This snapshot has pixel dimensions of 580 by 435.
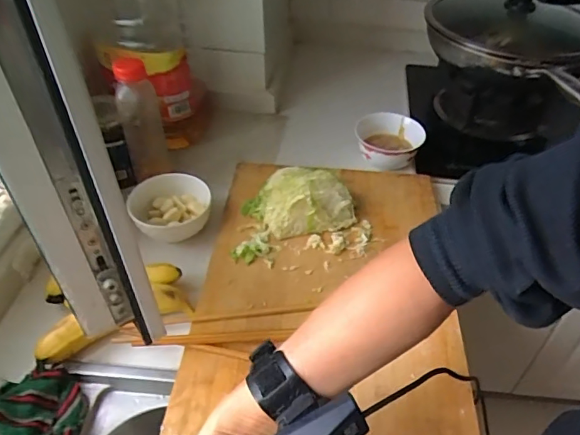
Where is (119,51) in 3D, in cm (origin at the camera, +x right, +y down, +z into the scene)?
(-26.4, -25.8, 80.7)

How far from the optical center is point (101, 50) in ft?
2.65

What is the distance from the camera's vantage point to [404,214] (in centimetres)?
74.8

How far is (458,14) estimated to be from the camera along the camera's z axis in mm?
917

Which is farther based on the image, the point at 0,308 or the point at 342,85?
the point at 342,85

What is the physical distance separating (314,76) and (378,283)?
969 mm

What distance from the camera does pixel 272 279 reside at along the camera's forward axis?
0.65m

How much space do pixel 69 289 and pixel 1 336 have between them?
0.36m

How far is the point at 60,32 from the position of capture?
2.567ft

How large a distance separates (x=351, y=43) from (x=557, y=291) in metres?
1.09

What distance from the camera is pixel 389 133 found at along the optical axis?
904 mm

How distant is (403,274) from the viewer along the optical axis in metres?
0.34

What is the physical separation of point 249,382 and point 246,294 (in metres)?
0.27

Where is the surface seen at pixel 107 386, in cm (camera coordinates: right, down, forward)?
(-21.4, 20.0, 58.0)

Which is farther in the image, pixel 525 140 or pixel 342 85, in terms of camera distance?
pixel 342 85

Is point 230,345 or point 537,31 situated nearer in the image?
point 230,345

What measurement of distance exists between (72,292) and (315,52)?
3.279 ft

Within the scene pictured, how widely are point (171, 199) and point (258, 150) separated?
0.29 metres

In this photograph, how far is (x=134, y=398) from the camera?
57.7 cm

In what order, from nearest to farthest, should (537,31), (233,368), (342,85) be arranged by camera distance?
(233,368) → (537,31) → (342,85)

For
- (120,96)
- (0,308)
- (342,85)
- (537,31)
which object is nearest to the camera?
(0,308)

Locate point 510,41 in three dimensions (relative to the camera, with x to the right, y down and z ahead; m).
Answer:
(0.397, -0.315, 0.871)

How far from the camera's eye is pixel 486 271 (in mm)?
296
